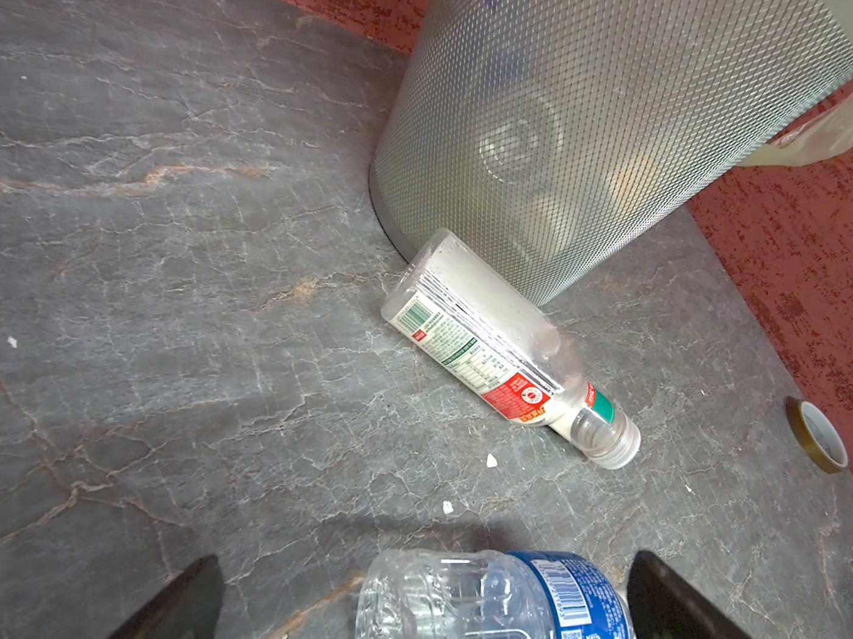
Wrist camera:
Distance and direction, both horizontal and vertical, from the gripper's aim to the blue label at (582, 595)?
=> 7.6 centimetres right, 10.0 centimetres down.
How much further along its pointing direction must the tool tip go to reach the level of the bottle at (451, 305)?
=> 17.3 centimetres.
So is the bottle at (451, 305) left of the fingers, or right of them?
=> Right.
